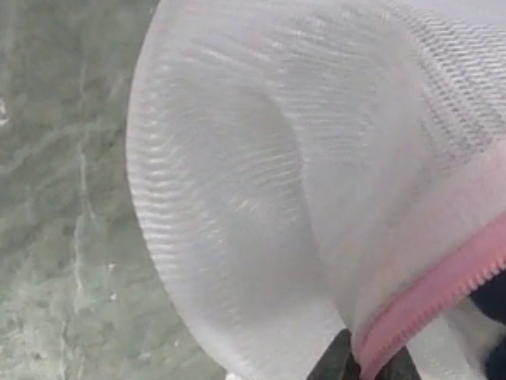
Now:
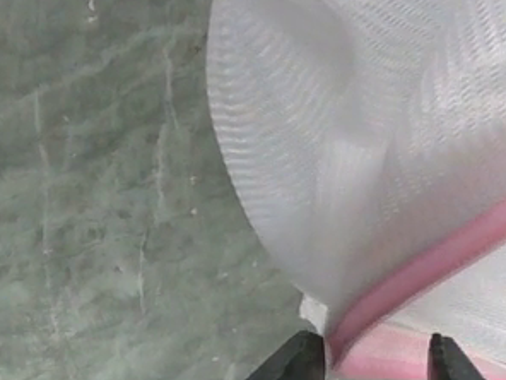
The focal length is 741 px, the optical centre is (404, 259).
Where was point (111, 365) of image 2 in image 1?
out of view
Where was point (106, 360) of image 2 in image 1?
out of view
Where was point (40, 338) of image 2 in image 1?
out of view
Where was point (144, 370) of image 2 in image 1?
out of view
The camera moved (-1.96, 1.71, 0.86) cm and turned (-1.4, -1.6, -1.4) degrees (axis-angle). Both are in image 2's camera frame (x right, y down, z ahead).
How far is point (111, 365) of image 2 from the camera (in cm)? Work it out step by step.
In image 1: out of view, so can't triangulate
Depth by eye ≈ 20.8 cm
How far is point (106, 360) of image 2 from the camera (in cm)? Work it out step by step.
In image 1: out of view, so can't triangulate
Depth by eye ≈ 20.6 cm
